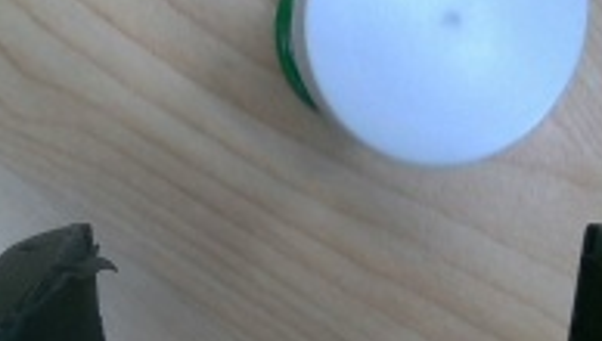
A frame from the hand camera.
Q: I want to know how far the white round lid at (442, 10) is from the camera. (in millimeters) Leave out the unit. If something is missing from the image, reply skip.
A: 93
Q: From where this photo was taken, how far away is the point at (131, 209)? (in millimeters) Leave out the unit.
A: 147
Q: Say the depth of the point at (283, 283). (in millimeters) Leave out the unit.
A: 154
